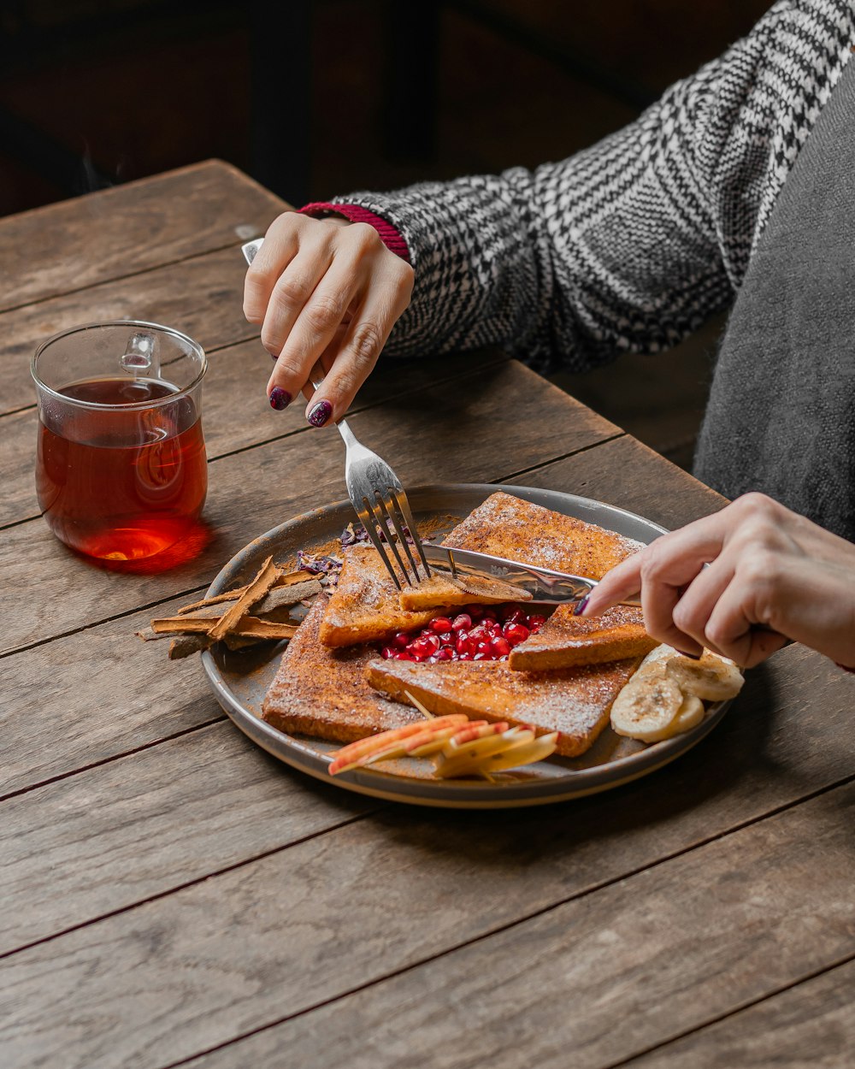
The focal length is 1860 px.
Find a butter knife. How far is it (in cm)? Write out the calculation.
Position in the image: (516, 575)
Edge pixels: (424, 552), (640, 603)
Size in pixels = sqrt((640 - 424)^2 + (603 - 552)^2) = 222 px
True size ≈ 11.3 cm
Distance = focal length * true size / size in pixels = 1860 * 11.3 / 222 = 94.7 cm
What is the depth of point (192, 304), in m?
1.232
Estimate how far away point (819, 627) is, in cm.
84.6
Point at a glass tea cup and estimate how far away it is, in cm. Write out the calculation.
Position in the image: (120, 436)
Edge pixels: (118, 323), (122, 558)
Size in pixels = sqrt((122 - 118)^2 + (558 - 323)^2) = 235 px
True size ≈ 12.5 cm
Distance = focal length * true size / size in pixels = 1860 * 12.5 / 235 = 98.9 cm
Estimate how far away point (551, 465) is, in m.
1.085
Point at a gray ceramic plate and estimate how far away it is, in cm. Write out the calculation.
Position in the image: (415, 782)
Edge pixels: (210, 590), (693, 744)
Size in pixels = sqrt((693 - 210)^2 + (744 - 590)^2) = 507 px
True size ≈ 23.7 cm
Distance = focal length * true size / size in pixels = 1860 * 23.7 / 507 = 86.9 cm
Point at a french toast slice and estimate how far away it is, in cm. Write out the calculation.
Position in the image: (512, 693)
Edge pixels: (367, 679), (610, 705)
Size in pixels = sqrt((610 - 367)^2 + (705 - 679)^2) = 244 px
True size ≈ 11.6 cm
Distance = focal length * true size / size in pixels = 1860 * 11.6 / 244 = 88.4 cm
